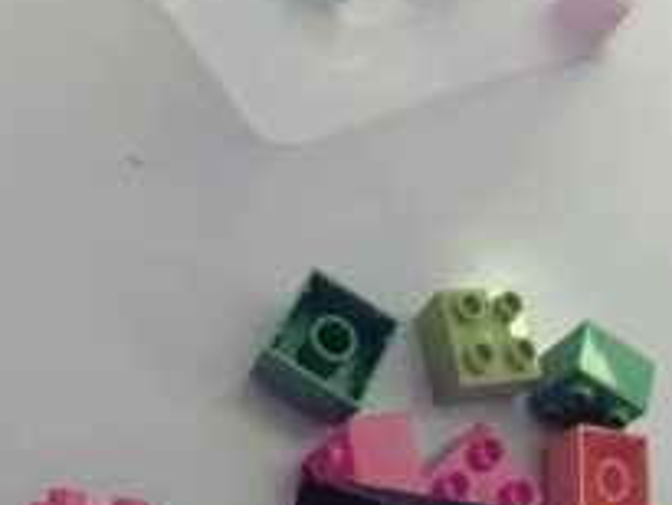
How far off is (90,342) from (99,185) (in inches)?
2.23

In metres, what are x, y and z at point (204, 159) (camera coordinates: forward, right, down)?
(0.253, -0.044, -0.032)

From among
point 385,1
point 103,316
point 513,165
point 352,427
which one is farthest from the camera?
point 385,1

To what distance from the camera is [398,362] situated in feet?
0.779

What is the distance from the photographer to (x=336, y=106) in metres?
0.284

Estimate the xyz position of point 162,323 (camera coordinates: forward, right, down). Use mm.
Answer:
(218, -52, 21)

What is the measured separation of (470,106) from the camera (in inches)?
12.18

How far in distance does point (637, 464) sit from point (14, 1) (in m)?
0.284

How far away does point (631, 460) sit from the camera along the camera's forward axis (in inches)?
8.85

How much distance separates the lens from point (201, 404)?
20.9 centimetres

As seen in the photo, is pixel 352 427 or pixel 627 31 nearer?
pixel 352 427

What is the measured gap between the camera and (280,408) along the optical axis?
217mm

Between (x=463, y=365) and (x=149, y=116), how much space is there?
137 mm

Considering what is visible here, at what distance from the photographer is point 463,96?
0.311m

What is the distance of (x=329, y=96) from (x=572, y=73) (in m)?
0.139

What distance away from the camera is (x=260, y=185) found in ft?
0.835

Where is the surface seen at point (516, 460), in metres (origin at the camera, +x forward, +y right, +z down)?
(0.235, 0.063, 0.065)

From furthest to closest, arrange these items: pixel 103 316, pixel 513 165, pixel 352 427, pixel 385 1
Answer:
pixel 385 1 → pixel 513 165 → pixel 103 316 → pixel 352 427

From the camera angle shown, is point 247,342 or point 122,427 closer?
point 122,427

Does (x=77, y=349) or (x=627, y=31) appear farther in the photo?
(x=627, y=31)

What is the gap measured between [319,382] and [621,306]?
147 mm

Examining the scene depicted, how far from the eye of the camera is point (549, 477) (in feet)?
0.755

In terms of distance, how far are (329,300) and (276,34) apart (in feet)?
0.421
